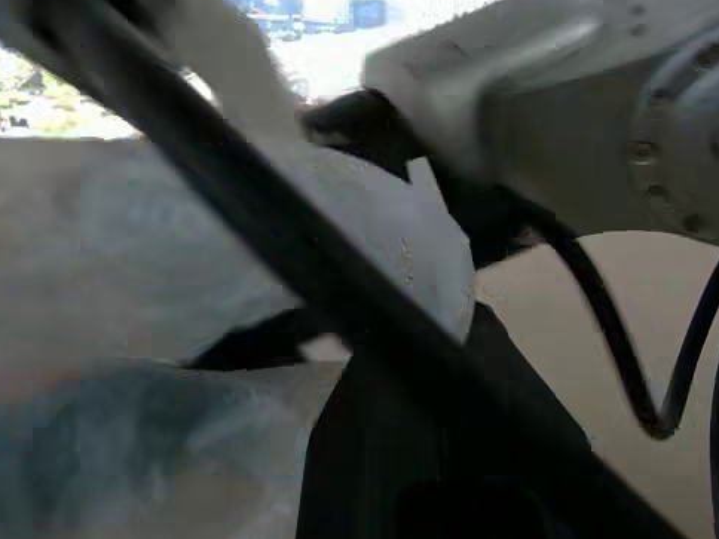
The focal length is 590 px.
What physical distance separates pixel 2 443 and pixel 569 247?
154mm

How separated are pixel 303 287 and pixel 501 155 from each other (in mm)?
91

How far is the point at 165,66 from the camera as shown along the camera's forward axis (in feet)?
0.299

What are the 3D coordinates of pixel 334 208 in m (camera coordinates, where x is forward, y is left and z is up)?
(0.101, 0.004, 0.011)

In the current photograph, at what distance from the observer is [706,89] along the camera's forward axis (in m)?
0.125

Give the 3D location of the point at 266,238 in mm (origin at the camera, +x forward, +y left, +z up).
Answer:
(82, 13, 4)

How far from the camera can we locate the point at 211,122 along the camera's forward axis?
0.281ft

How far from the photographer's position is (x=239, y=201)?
82 mm

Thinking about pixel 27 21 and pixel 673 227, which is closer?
pixel 27 21

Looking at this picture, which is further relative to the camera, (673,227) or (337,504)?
(673,227)

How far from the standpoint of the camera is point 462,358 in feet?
0.239

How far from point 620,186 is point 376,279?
98mm

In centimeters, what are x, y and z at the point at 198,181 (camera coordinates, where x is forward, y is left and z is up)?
(8.4, 2.3, 1.3)

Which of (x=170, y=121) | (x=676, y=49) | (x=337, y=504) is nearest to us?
(x=337, y=504)

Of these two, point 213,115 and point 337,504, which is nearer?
point 337,504

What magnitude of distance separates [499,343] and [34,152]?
0.428 feet

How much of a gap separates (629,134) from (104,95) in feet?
0.378

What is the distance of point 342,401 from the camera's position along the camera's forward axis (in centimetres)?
7.4

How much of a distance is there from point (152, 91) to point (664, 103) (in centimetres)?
11.0

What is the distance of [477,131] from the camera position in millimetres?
151

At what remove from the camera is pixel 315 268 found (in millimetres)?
80

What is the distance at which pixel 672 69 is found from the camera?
0.418 feet

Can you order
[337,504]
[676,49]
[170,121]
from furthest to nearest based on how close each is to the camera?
[676,49] → [170,121] → [337,504]
